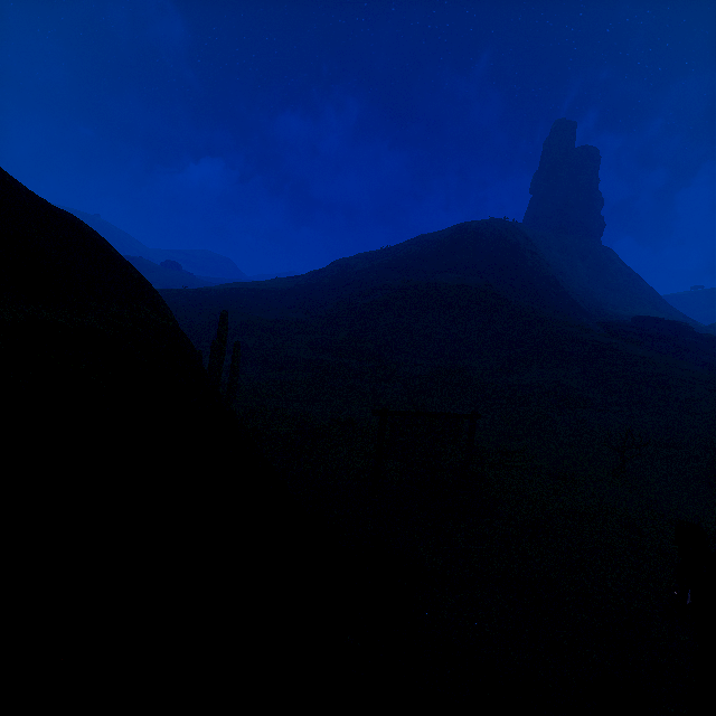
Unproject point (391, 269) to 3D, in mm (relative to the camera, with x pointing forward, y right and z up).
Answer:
(47312, 4362, 11754)

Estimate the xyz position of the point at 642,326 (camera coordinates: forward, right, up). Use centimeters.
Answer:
(4100, 3261, 365)

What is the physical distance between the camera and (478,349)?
1206 inches

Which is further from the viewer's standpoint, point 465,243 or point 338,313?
point 465,243

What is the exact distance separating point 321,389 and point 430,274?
26.7 m

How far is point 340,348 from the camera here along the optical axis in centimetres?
2953

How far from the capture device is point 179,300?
1684 inches

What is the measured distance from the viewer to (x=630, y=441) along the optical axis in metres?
18.0

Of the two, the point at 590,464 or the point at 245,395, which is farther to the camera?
the point at 245,395

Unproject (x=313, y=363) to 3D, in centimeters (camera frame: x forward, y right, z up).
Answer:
(2727, -337, -38)

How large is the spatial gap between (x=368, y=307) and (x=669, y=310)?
70.2 meters

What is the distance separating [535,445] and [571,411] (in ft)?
24.1

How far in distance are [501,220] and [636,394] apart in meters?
39.9

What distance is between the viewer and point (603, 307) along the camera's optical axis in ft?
178

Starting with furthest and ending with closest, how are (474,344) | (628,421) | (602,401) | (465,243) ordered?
(465,243) > (474,344) > (602,401) > (628,421)

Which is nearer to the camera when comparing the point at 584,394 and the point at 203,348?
the point at 584,394

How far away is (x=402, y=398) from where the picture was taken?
2312 centimetres

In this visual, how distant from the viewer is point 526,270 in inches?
1772

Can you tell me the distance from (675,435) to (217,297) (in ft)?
144

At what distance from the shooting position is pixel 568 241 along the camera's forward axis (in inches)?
2707

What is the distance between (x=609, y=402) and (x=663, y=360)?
871cm

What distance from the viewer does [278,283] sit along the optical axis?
52969 mm

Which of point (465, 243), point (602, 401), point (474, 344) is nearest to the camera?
point (602, 401)
